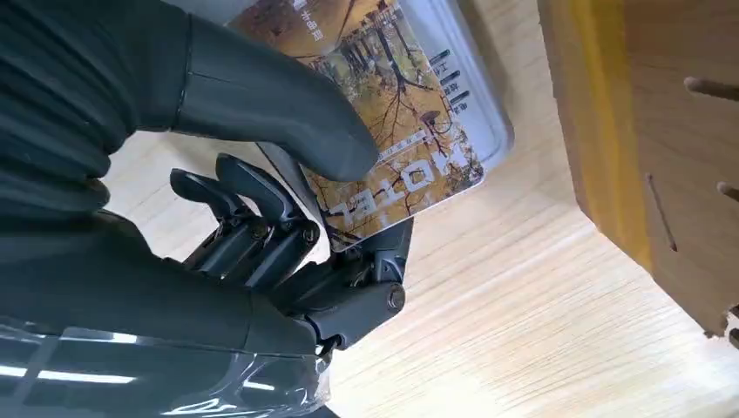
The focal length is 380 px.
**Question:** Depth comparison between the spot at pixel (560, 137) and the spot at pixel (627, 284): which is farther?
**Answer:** The spot at pixel (627, 284).

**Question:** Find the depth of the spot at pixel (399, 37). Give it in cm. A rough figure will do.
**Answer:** Roughly 11 cm.

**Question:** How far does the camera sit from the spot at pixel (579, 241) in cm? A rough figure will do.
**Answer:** Roughly 19 cm.

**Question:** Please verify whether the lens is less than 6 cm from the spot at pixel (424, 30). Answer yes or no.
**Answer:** No.

